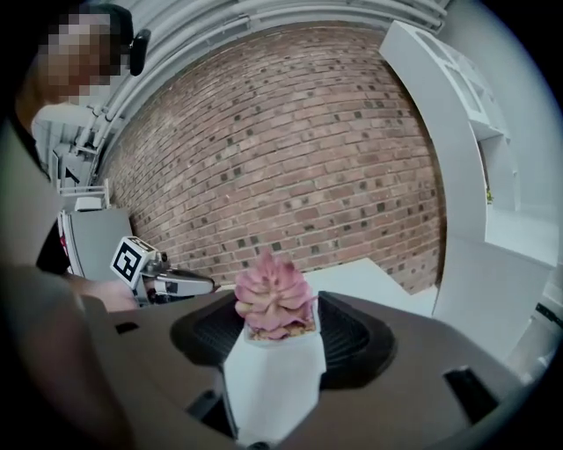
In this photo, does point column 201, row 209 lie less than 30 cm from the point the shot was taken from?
No

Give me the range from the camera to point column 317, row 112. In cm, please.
51.3 cm

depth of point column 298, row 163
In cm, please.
56.7 cm

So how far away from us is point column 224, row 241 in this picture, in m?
0.681 m

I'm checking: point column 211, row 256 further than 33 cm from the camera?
Yes

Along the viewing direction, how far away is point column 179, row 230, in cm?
71.9 cm

